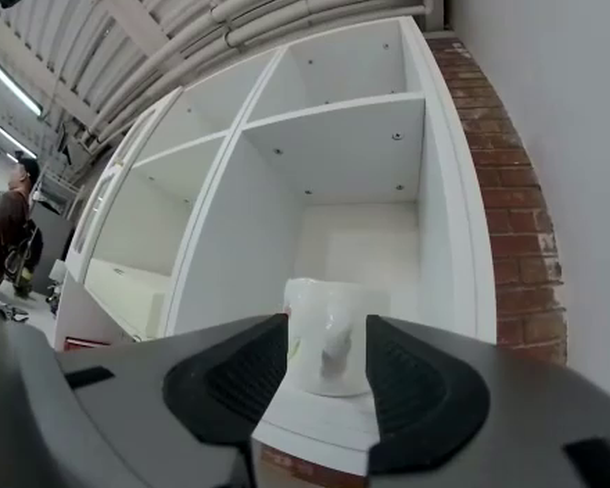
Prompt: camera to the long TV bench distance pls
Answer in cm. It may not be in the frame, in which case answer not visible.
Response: not visible

Prompt: What's the z-distance of the surface at (386, 241) from the camera (cm)?
Response: 39.0 cm.

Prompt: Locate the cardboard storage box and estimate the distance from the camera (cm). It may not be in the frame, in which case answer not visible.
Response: not visible

Prompt: Need the closer of the surface at (257, 293) and the surface at (423, 93) to the camera.
Response: The surface at (423, 93).

